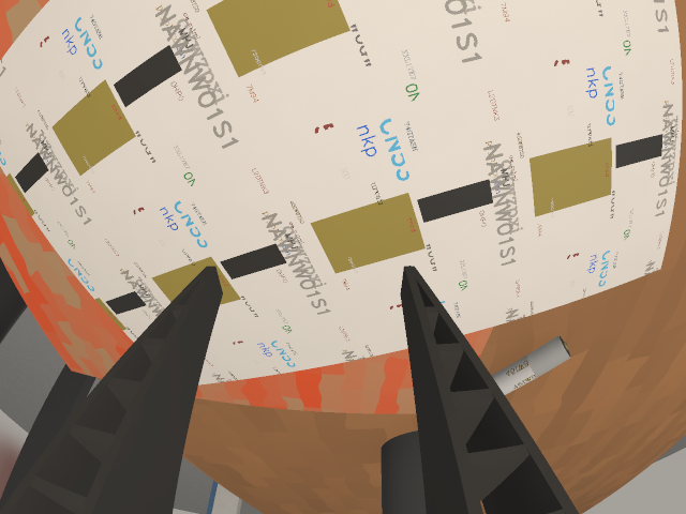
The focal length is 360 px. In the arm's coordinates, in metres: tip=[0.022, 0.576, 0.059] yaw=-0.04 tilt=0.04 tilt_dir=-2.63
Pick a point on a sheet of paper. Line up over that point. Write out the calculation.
Sheet of paper: pixel (344, 160)
Going straight down, the gripper lands at: (318, 222)
Offset right in the image ≈ 0.009 m
Offset up in the image ≈ 0.024 m
Image right, in the arm's axes = (cos(yaw), sin(yaw)) = (cos(-0.04), sin(-0.04)) = (0.999, -0.040)
Image up, in the arm's axes = (-sin(yaw), cos(yaw)) = (0.040, 0.999)
Move = offset right * image right + offset up * image up = 0.009 * (0.999, -0.040) + 0.024 * (0.040, 0.999) = (0.010, 0.024) m
Goal = tip + move = (0.022, 0.576) + (0.010, 0.024) = (0.032, 0.600) m
Length of the move = sqrt(0.010^2 + 0.024^2) = 0.026 m
Lined up before the move (within 0.02 m)? 0.026 >= 0.02, so no
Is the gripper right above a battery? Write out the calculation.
Battery: pixel (532, 365)
Going straight down, the gripper lands at: (318, 222)
Offset right in the image ≈ 0.110 m
Offset up in the image ≈ -0.079 m
Image right, in the arm's axes = (cos(yaw), sin(yaw)) = (cos(-0.04), sin(-0.04)) = (0.999, -0.040)
Image up, in the arm's axes = (-sin(yaw), cos(yaw)) = (0.040, 0.999)
Move = offset right * image right + offset up * image up = 0.110 * (0.999, -0.040) + (-0.079) * (0.040, 0.999) = (0.107, -0.083) m
Goal = tip + move = (0.022, 0.576) + (0.107, -0.083) = (0.129, 0.493) m
Length of the move = sqrt(0.107^2 + (-0.083)^2) = 0.135 m
Lined up (within 0.02 m)? 0.135 >= 0.02, so no
